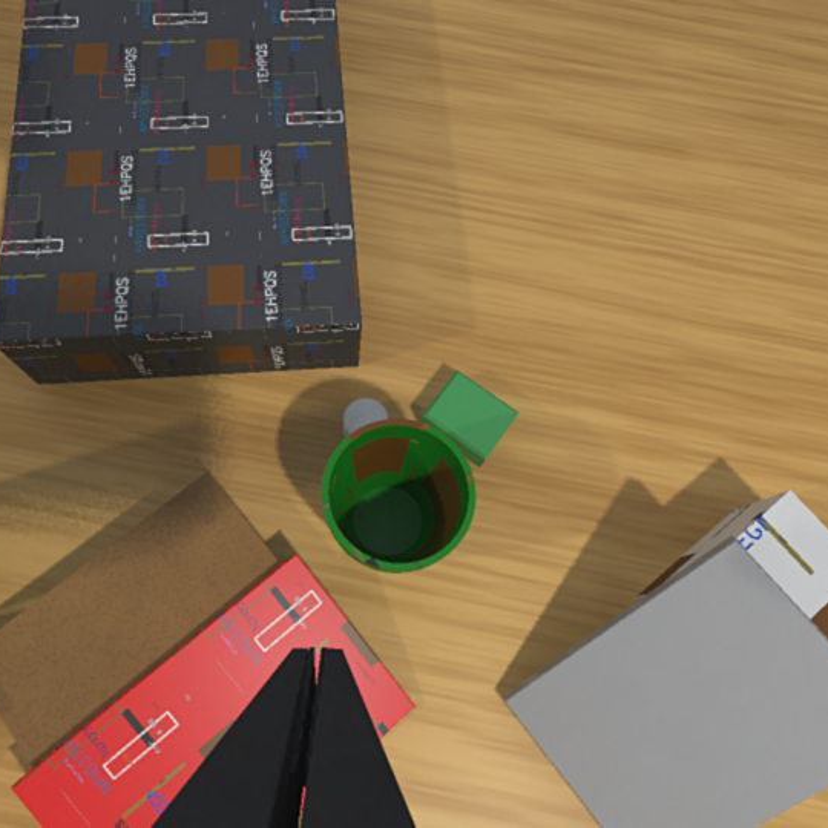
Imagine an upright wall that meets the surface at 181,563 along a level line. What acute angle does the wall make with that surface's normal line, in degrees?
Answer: Approximately 0 deg
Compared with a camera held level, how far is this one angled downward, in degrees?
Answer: Approximately 70 deg
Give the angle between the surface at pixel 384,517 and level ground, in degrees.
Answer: Approximately 0 deg
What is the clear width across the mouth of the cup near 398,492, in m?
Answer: Approximately 0.053 m
